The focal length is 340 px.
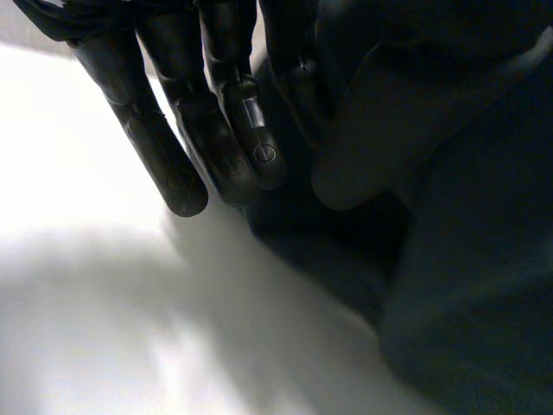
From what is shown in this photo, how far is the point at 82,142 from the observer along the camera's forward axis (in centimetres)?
29.3

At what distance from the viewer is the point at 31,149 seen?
25.4cm

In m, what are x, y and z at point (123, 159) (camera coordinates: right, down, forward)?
(-0.132, -0.044, 0.290)

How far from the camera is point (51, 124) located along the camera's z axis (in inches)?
12.03

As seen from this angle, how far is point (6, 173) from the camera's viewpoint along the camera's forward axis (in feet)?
0.71

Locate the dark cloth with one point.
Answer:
[449,259]

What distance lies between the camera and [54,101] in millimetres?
365

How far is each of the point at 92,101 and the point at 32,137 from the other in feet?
0.51

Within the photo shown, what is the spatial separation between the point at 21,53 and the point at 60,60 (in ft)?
0.18

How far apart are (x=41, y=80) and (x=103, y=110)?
0.349 ft

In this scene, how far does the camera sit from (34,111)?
0.32 metres

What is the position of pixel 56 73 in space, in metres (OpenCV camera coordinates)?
(-0.314, -0.195, 0.478)

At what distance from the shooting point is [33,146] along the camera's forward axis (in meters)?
0.26

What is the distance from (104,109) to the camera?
15.60 inches

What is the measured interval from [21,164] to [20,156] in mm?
15
